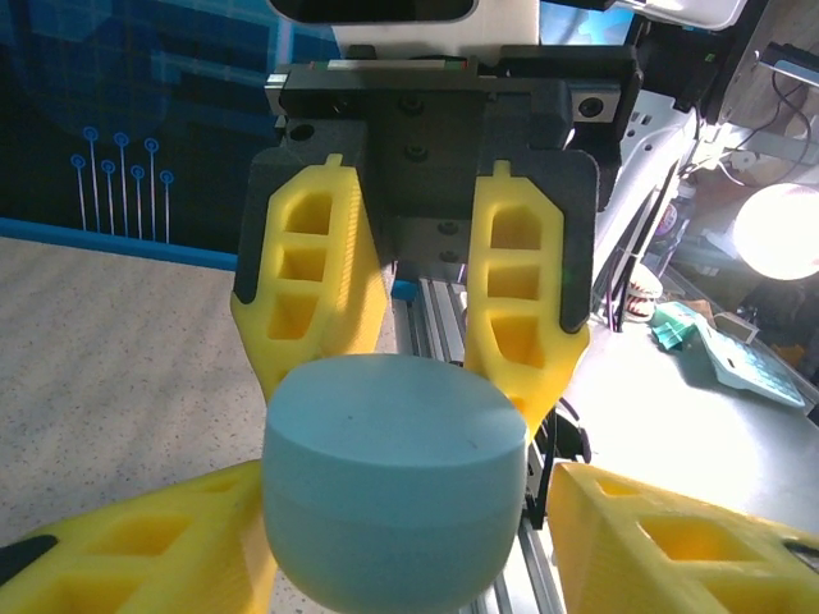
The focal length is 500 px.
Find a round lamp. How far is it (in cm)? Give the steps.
Pixel: (777, 223)
Endpoints: (776, 186), (776, 278)
Span in the image = 278 - 186 = 92 px
True span ≈ 12.8 cm
Distance from the camera = focal length × true span / span in the image = 500 × 12.8 / 92 = 69.6 cm
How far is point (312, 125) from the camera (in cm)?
12.5
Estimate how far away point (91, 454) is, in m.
0.378
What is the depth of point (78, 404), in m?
0.416
